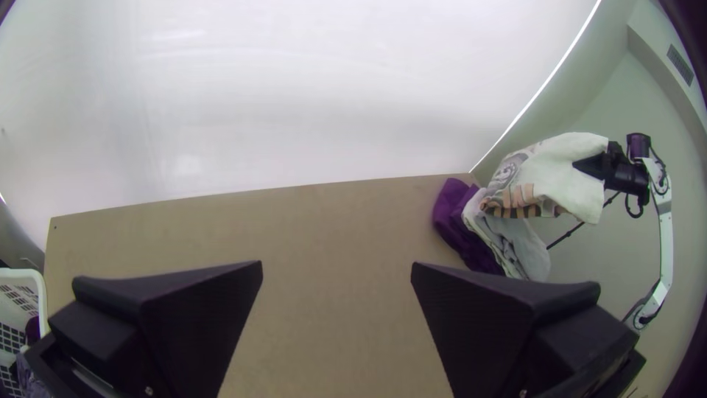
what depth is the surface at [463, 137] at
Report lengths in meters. 0.836 metres.
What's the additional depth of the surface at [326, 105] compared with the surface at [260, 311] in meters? 0.172 metres.
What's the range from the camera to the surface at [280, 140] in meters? 0.571 metres.
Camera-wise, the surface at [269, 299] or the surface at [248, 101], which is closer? The surface at [269, 299].
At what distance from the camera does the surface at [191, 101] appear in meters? 0.396 metres.
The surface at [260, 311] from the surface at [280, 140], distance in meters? 0.380 metres.
